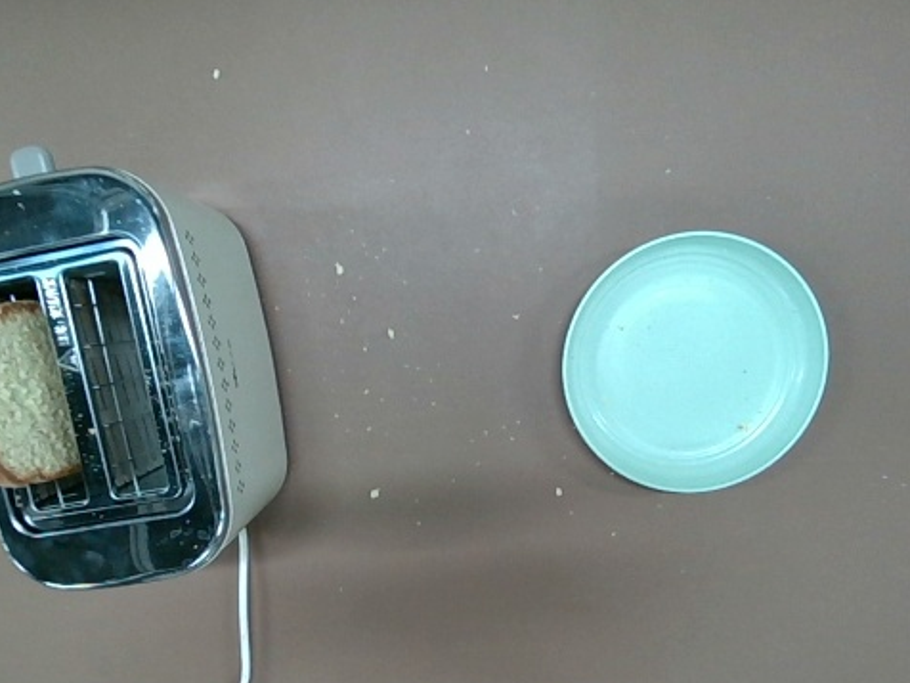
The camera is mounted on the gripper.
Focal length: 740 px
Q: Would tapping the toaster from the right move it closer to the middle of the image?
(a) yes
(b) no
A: (b) no
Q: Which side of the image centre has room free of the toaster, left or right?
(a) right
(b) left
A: (a) right
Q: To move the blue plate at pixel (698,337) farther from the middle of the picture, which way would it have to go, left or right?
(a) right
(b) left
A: (a) right
